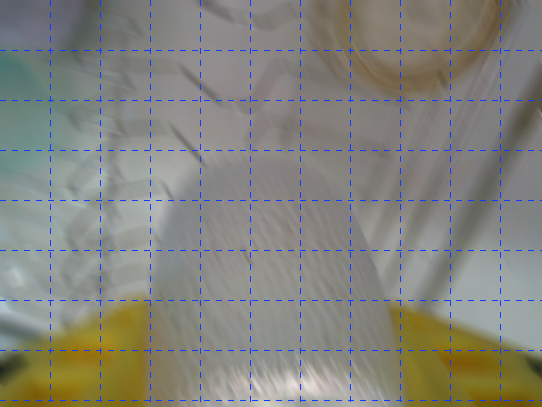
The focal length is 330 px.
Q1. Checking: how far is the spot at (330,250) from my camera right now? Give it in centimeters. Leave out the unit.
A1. 7.4

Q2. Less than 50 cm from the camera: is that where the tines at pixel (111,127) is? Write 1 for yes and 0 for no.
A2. 1

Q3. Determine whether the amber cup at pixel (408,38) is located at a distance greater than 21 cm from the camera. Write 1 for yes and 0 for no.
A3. 0

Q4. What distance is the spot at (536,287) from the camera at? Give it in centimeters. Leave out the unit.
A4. 24.7

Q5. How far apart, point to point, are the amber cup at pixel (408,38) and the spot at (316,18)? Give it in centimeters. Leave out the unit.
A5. 10.8

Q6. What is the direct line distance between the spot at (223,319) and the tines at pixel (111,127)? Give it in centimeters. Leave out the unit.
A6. 22.3

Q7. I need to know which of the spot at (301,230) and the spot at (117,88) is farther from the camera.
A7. spot at (117,88)

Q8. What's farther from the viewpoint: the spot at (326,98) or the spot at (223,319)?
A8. spot at (326,98)

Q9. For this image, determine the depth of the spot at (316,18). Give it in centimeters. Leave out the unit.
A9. 20.2

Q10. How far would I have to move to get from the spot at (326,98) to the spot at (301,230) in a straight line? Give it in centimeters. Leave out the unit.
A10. 16.4

